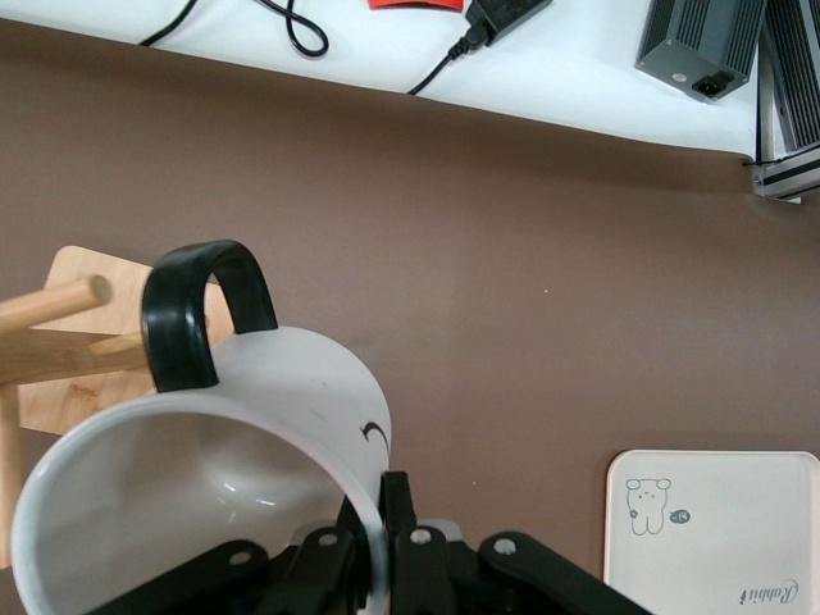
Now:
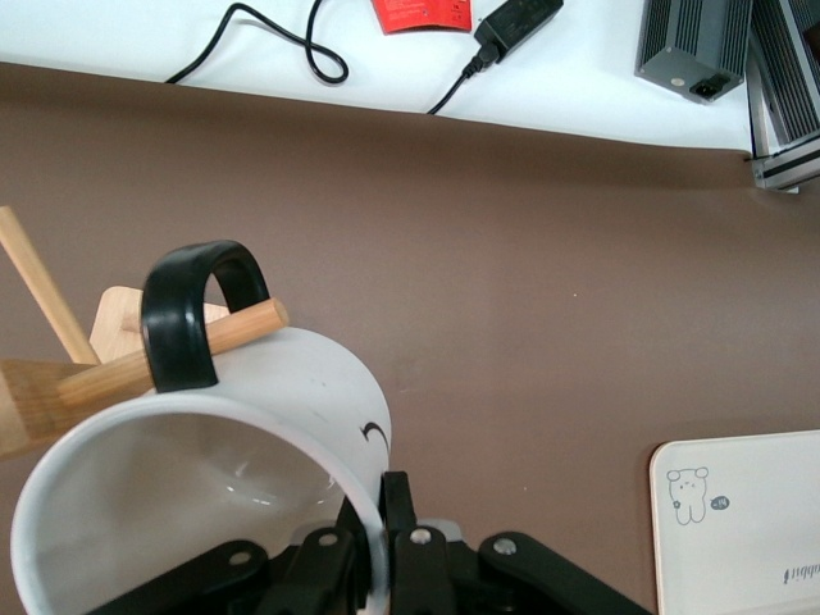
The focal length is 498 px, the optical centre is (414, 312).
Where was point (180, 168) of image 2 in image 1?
[146, 132]
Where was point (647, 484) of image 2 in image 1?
[603, 491]
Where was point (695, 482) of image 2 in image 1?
[655, 493]
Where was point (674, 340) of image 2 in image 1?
[648, 346]
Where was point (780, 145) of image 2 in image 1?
[787, 151]
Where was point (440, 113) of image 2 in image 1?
[421, 94]
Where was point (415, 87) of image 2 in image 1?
[398, 66]
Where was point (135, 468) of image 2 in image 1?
moved
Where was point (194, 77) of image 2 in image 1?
[169, 41]
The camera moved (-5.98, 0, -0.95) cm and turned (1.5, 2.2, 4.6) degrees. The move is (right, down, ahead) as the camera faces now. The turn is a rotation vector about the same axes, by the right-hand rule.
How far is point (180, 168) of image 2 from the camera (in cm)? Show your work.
Match in image 1: (146, 132)
Lens distortion: small
Corrected for the turn = (146, 132) rotated by (-1.5, -2.2, -4.6) degrees = (110, 166)
Disparity in x = 110 - 180 = -70 px
Pixels from centre = 110 - 414 = -304 px
Depth = (focal length × move right - pixels from centre × move ahead) / disparity = (498 × (-5.98) - (-304) × (-0.95)) / (-70) = (-2978.04 - 288.8) / (-70) = -3266.84 / (-70) = 46.7 cm
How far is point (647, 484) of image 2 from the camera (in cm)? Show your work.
Match in image 1: (603, 491)
Lens distortion: small
Corrected for the turn = (603, 491) rotated by (-1.5, -2.2, -4.6) degrees = (597, 488)
Disparity in x = 597 - 647 = -50 px
Pixels from centre = 597 - 414 = 183 px
Depth = (focal length × move right - pixels from centre × move ahead) / disparity = (498 × (-5.98) - 183 × (-0.95)) / (-50) = (-2978.04 - (-173.85)) / (-50) = -2804.19 / (-50) = 56.1 cm
